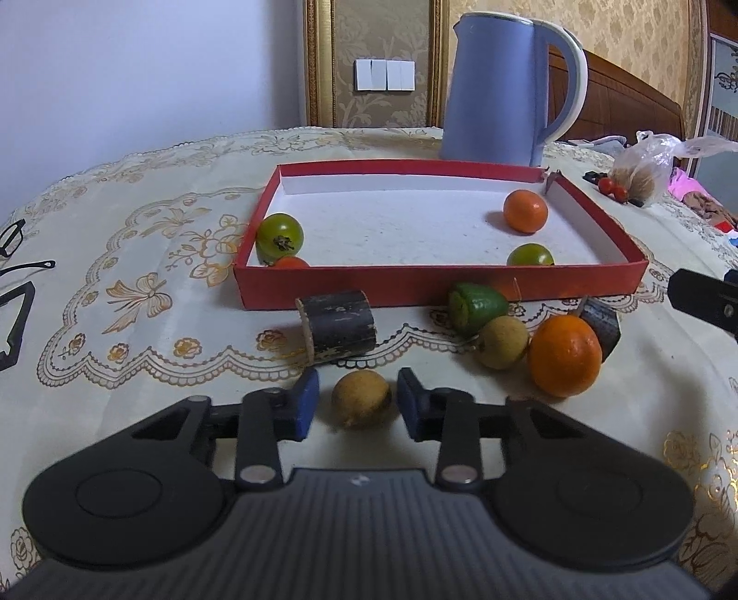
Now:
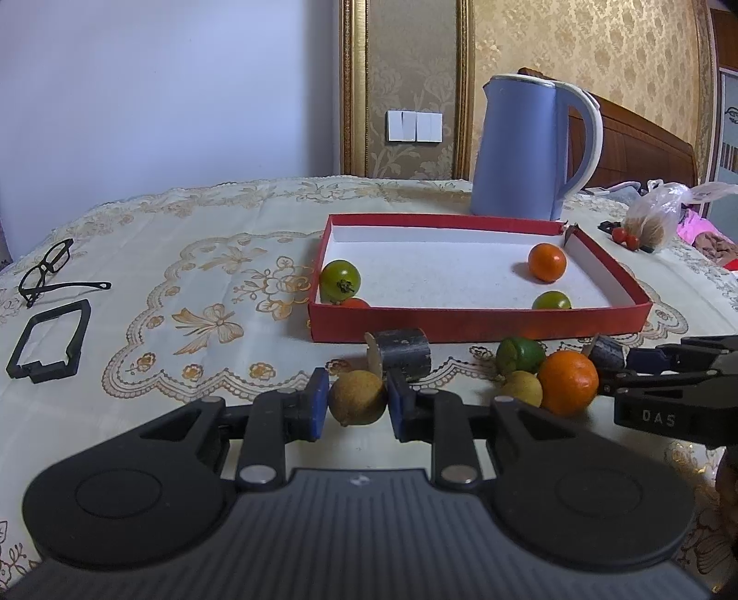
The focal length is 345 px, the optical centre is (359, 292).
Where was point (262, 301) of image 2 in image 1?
[197, 265]
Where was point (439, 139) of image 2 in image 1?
[412, 87]
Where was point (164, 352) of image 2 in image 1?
[94, 332]
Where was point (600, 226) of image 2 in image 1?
[585, 176]
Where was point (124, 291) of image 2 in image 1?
[65, 268]
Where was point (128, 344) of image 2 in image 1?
[63, 325]
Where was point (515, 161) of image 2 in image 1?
[489, 102]
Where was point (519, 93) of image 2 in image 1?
[492, 30]
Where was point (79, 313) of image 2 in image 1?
[22, 297]
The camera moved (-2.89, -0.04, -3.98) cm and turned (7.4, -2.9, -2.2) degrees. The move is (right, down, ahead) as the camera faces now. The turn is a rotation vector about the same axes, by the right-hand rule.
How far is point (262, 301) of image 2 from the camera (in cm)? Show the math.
Same point in image 1: (197, 265)
Lens distortion: too large to triangulate
Estimated depth ≈ 29.6 cm
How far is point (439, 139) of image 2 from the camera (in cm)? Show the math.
Same point in image 1: (412, 87)
Lens distortion: too large to triangulate
Estimated depth ≈ 93.3 cm
